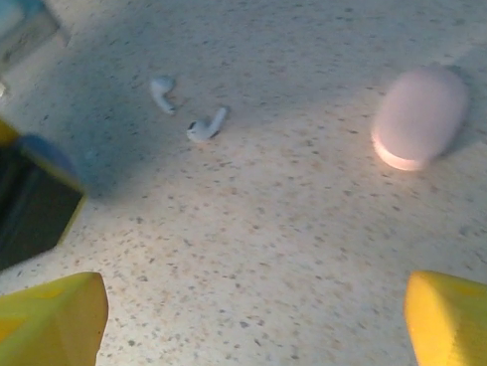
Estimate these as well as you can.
How long is it, the closed pink case seen at column 418, row 116 in centimeters? Roughly is fine. Say it as you would aloud.
Six centimetres
Estimate the closed pink case seen at column 418, row 116's real width, not how big it looks in the image. [centimeters] Roughly is fine. Say it as you would aloud.
Four centimetres
the depth at the closed pink case seen at column 418, row 116 in centimeters? Roughly is fine. Say it as you would aloud.
Twenty-one centimetres
